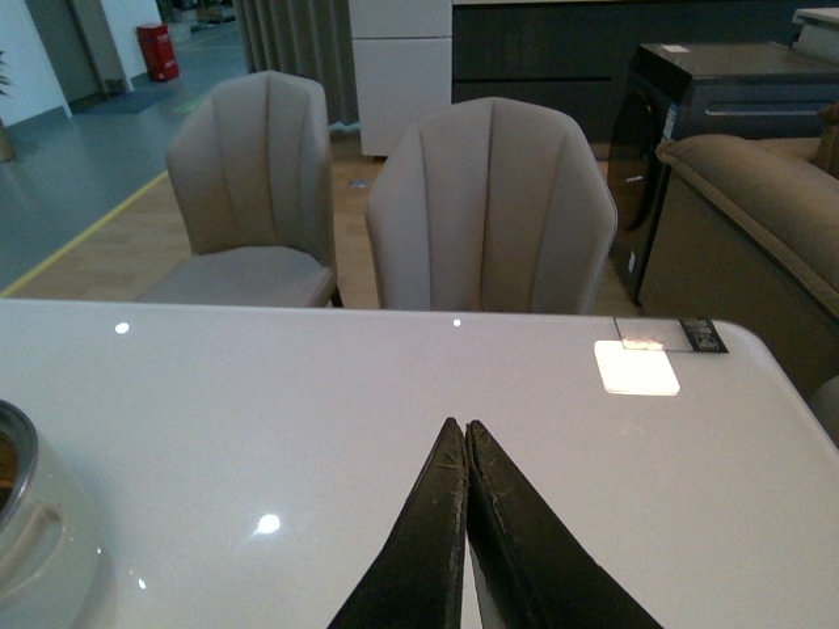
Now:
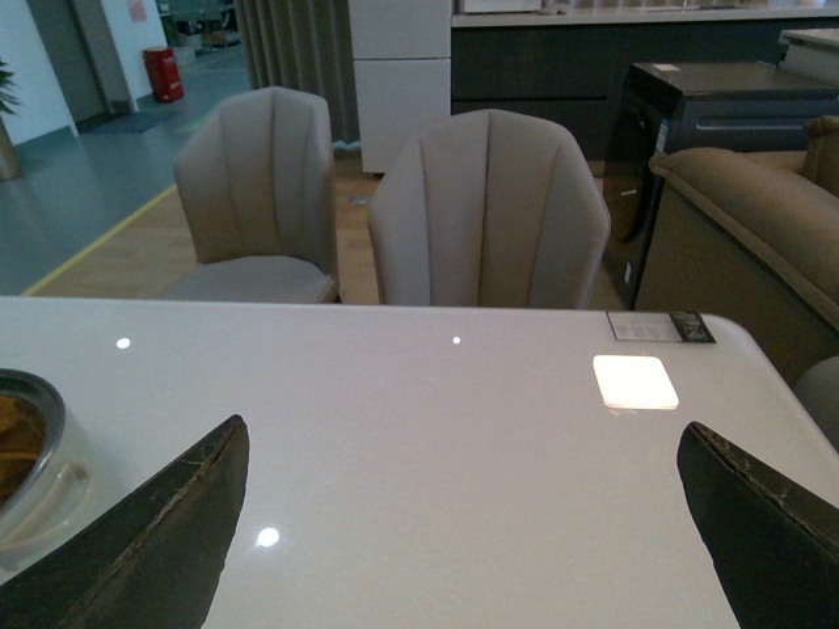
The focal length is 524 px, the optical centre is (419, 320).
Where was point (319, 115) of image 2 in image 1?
[315, 103]
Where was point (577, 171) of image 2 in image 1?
[583, 163]
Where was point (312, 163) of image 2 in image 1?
[308, 151]
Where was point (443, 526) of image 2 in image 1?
hidden
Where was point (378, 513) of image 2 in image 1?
[374, 540]
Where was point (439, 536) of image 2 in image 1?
hidden
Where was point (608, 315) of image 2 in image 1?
[616, 321]
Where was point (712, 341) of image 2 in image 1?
[724, 351]
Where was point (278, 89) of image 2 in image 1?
[273, 74]
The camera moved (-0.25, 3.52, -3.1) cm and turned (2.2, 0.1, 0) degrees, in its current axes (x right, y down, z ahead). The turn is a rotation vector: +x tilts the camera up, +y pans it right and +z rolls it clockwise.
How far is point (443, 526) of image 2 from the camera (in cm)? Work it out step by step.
In image 1: hidden, so can't triangulate
Depth ≈ 49.1 cm
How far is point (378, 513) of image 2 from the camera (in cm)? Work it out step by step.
In image 1: (374, 540)
Lens distortion: small
Corrected for the turn = (374, 540) rotated by (-2.2, -0.1, 0) degrees = (372, 564)
Parallax in y = 564 − 513 = 51 px
Pixels from centre = 564 − 320 = 244 px
Depth = (focal length × move down − pixels from centre × move ahead) ÷ parallax = (524 × 3.52 − 244 × (-3.1)) ÷ 51 = (1844.48 − (-756.4)) ÷ 51 = 2600.88 ÷ 51 = 51.0 cm
